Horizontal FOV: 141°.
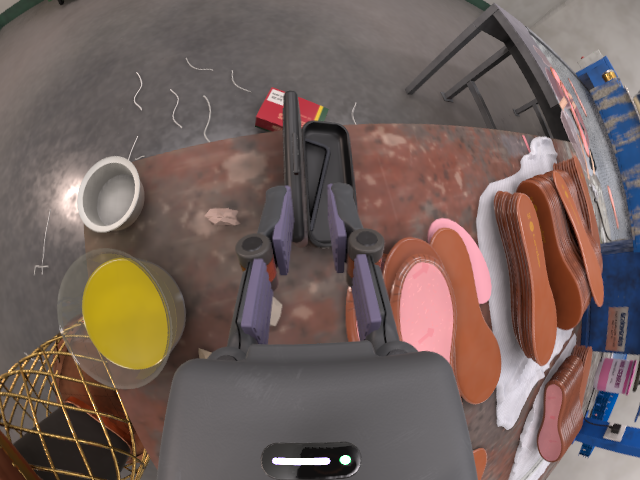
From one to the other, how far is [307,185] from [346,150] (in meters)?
0.056

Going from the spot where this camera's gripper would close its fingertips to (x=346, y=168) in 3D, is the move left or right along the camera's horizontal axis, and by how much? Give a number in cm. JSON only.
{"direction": "right", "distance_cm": 2.9}

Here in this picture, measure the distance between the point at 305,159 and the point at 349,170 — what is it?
1.64 inches

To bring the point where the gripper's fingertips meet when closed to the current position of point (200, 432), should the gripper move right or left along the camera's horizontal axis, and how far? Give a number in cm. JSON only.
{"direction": "left", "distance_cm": 2.0}

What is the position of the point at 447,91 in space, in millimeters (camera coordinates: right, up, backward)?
(805, 938, -1320)

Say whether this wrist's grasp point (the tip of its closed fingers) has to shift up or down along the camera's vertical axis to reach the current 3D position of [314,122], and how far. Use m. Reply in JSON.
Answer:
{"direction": "up", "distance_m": 0.095}

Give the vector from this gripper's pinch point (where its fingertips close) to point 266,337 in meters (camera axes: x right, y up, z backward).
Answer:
(-0.015, -0.048, 0.043)

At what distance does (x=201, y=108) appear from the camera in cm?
92.2

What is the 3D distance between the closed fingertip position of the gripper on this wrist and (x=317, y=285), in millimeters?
97

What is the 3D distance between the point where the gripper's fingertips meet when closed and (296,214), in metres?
0.026

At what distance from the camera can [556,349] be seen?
334 mm

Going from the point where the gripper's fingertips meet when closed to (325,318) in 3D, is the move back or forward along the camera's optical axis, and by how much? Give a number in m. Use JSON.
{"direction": "forward", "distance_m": 0.081}

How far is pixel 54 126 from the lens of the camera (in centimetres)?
68.6

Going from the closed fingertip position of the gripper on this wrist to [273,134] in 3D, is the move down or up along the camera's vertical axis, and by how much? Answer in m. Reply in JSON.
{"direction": "up", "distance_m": 0.086}

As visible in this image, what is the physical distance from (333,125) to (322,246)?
11.4 cm

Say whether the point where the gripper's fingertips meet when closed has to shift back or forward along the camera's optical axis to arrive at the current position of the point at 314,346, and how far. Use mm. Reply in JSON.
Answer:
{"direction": "back", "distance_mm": 74}

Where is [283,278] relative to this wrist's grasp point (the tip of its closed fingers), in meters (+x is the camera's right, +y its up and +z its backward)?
(-0.025, -0.043, -0.075)

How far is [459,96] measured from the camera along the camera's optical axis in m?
1.420

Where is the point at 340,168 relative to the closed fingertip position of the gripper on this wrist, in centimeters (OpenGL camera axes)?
(2.4, 5.5, -9.9)

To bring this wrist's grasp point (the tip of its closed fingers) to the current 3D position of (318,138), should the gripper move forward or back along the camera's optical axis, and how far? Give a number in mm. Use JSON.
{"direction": "forward", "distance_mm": 97}
